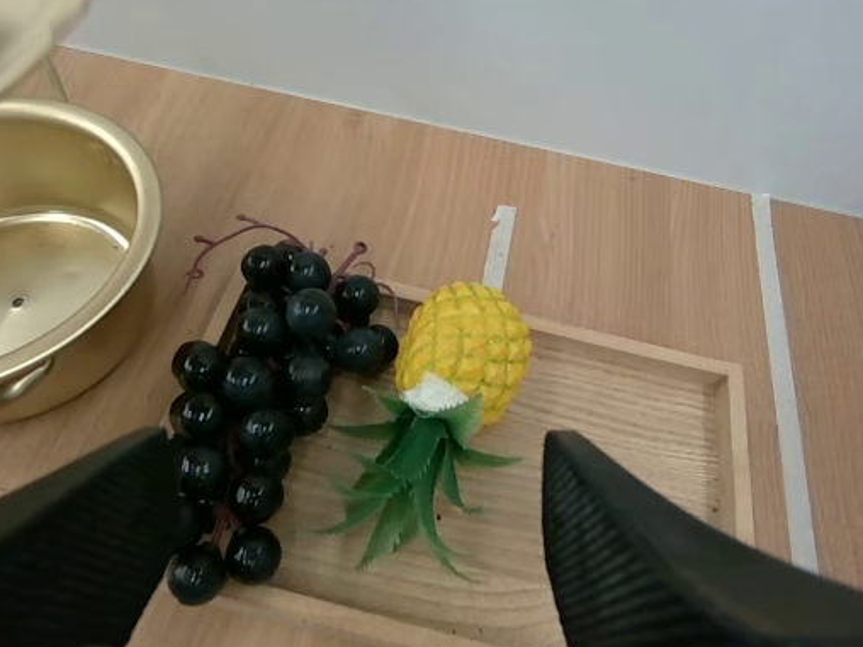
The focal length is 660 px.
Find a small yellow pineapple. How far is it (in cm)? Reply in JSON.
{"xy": [464, 348], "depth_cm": 27.1}
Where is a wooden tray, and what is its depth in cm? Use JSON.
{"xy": [634, 411], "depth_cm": 32.5}
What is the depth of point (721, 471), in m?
0.307
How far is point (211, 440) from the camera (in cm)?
25.1
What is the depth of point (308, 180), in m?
0.406
